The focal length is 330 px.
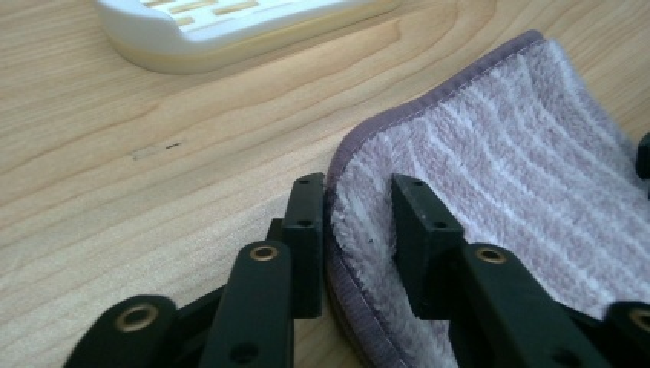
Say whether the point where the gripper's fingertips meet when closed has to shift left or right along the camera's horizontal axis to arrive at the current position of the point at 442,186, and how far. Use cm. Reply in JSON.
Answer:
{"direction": "right", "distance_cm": 2.9}

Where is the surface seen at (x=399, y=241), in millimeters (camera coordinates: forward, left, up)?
(90, -20, -15)

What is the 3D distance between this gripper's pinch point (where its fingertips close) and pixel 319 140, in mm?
34

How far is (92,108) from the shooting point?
12.6 centimetres

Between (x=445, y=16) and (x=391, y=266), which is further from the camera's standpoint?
(x=445, y=16)

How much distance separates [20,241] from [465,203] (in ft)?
0.445

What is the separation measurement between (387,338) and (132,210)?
3.41 inches

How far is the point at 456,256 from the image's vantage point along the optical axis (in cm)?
7.1

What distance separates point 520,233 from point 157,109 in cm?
13.7

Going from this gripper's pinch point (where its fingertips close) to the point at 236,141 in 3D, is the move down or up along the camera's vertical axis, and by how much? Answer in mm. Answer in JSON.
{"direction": "up", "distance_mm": 24}

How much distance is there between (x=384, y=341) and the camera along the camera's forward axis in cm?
7.9

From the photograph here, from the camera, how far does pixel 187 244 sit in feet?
0.340

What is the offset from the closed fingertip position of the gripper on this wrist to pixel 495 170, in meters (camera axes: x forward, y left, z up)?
(0.006, -0.052, 0.012)

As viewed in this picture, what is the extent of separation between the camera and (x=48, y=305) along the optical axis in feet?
0.293

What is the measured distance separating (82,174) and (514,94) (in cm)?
17.5

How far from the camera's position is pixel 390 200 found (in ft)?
0.327

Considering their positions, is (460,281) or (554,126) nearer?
(460,281)

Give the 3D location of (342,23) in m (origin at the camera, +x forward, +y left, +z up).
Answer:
(0.174, -0.009, 0.084)

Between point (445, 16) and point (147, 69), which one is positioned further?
point (445, 16)

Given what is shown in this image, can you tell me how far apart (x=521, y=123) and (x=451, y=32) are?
7.7 centimetres

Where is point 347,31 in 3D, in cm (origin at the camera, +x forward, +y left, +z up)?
(17.5, -1.2, 8.1)

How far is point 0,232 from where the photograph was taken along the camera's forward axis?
98 millimetres

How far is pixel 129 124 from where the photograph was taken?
12.5 centimetres

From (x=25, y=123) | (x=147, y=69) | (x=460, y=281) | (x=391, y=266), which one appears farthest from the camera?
(x=147, y=69)

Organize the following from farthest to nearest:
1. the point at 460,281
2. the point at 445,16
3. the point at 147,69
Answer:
the point at 445,16 → the point at 147,69 → the point at 460,281

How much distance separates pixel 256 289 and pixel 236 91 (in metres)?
0.105

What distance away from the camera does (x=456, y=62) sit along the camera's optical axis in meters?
0.174
